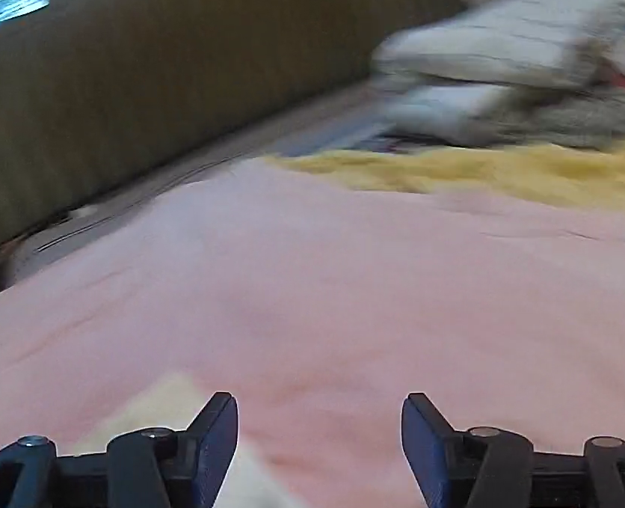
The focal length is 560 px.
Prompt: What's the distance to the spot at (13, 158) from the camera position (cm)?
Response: 132.2 centimetres or so.

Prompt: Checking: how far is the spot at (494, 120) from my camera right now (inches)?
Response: Depth: 27.5 inches.

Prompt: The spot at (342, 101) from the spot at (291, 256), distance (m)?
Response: About 1.310 metres, straight-line.

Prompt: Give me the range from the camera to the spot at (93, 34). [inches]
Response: It's 53.6 inches away.

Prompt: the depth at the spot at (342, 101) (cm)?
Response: 163.8 centimetres, roughly.

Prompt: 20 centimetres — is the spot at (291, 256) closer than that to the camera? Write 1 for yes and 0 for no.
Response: 0

